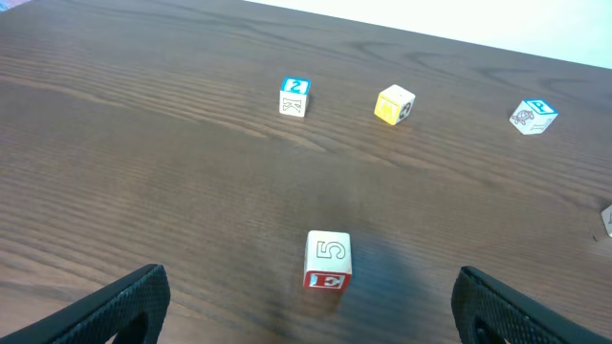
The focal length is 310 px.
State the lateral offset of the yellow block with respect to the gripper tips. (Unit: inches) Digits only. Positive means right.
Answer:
3.5
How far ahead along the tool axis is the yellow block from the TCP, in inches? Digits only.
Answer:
10.8
